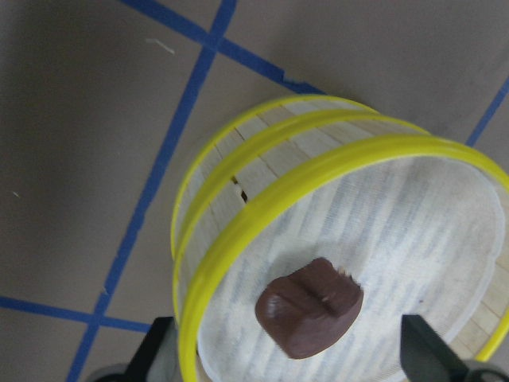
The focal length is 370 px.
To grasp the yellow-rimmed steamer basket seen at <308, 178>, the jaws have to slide right.
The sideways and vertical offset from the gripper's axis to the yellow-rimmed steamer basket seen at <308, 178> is 1.1 cm right and 6.3 cm up.
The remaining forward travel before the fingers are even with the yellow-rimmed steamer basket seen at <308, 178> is 1.3 cm.
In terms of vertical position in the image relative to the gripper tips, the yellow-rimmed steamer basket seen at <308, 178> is further up.
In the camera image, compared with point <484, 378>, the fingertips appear higher.
